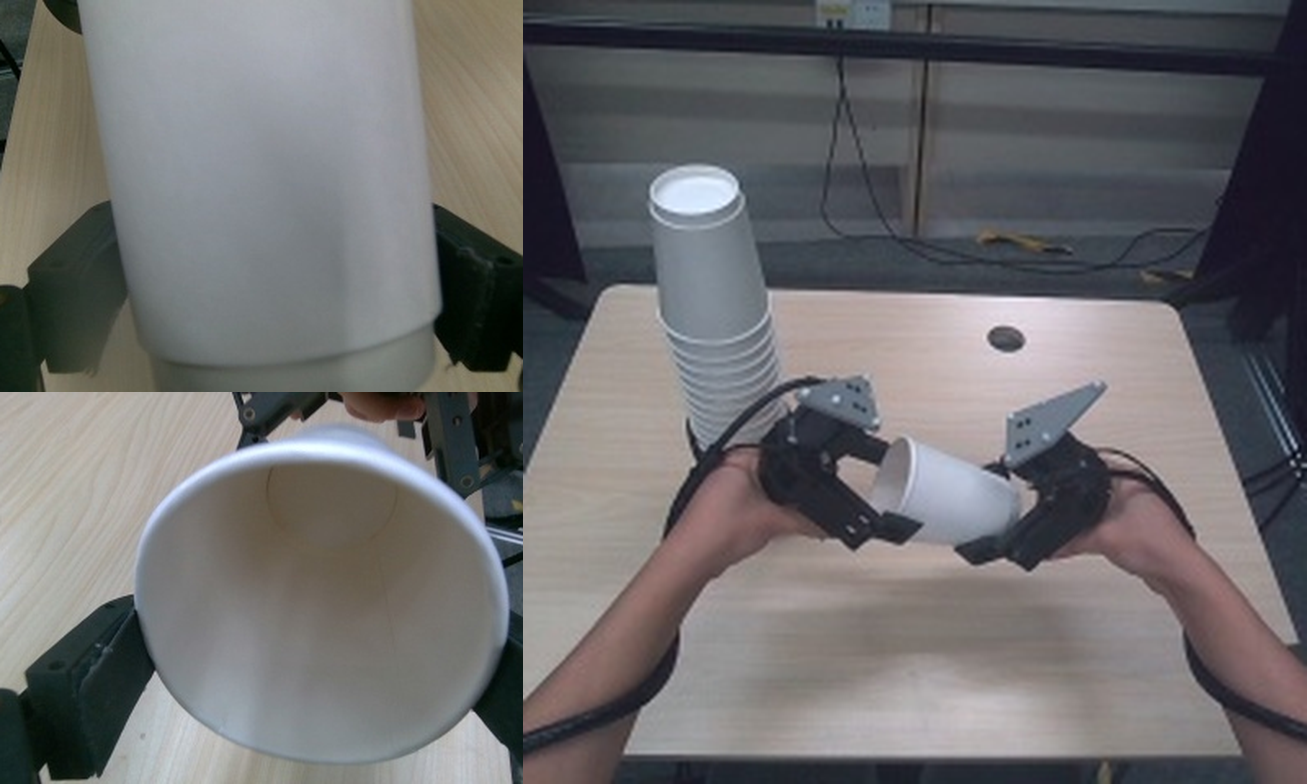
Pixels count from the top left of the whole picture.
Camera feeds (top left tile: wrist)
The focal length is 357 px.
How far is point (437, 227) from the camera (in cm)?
8.2
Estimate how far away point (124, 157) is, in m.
0.07
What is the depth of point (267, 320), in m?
0.06
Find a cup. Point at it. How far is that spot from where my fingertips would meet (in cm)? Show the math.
Where the fingertips would meet: at (257, 216), depth ≈ 11.2 cm
Cup: at (260, 182), depth ≈ 6.0 cm
Forward = object depth - fingertip depth = 6.0 - 11.2 = -5.2 cm
Right of the fingertips ≈ -0.4 cm
Down from the fingertips ≈ -0.9 cm
Distance = √(forward² + right² + down²) = √((-5.2)² + (-0.4)² + (-0.9)²) = 5.3 cm
